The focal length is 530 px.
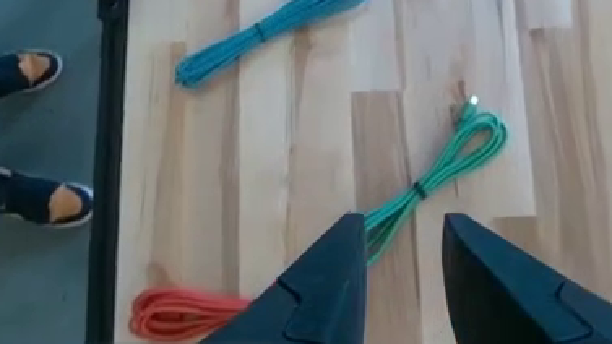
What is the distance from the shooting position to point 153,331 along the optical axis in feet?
1.305

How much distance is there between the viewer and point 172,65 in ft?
1.437

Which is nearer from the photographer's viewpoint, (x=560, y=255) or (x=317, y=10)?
(x=560, y=255)

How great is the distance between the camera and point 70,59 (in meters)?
1.434

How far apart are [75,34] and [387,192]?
1299 millimetres

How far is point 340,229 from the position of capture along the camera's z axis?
3.76 inches

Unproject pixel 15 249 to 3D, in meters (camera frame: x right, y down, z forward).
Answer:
(-0.712, 0.188, 1.383)

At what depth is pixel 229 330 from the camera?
6.4 cm

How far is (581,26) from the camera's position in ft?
1.261

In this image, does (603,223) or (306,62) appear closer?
(603,223)

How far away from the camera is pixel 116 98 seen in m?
0.442

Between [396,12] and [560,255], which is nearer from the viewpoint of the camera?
[560,255]

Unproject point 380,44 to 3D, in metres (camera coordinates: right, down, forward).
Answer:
(0.060, -0.102, 0.411)

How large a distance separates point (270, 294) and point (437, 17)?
379 mm

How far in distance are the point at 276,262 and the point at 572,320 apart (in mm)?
346

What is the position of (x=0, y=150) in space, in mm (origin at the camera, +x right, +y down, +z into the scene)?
(-780, -59, 1432)

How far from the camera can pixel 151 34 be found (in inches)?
17.52

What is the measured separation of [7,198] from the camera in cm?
129.7

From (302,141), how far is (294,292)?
1.116 feet

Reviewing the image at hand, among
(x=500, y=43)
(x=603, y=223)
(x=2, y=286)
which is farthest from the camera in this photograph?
(x=2, y=286)

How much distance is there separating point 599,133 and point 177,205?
1.071 feet

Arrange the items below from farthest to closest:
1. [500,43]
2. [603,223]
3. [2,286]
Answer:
[2,286]
[500,43]
[603,223]

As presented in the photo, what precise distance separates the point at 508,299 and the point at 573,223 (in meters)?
0.342
